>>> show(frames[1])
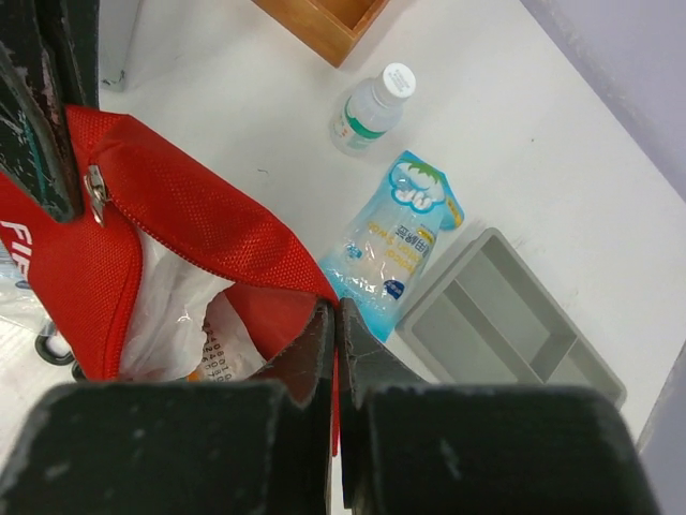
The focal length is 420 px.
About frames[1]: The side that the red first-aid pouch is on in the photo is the left.
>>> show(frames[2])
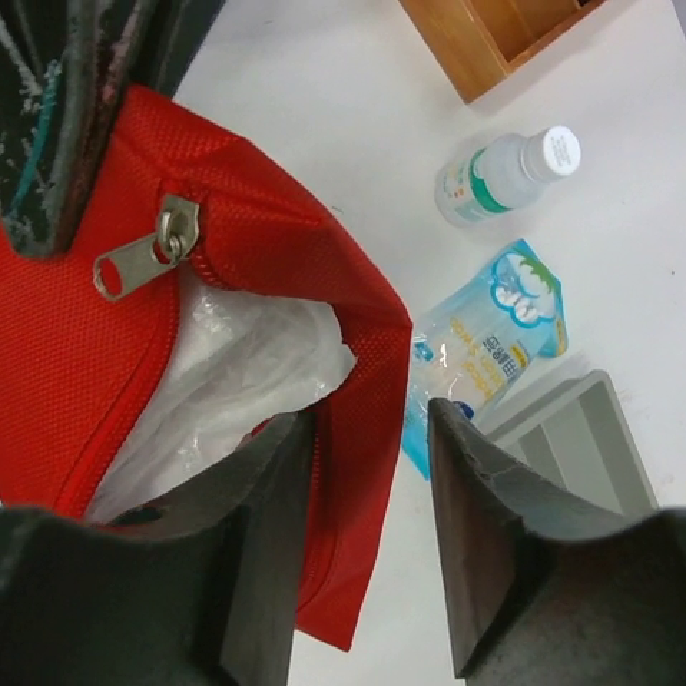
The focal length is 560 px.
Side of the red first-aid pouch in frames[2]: left.
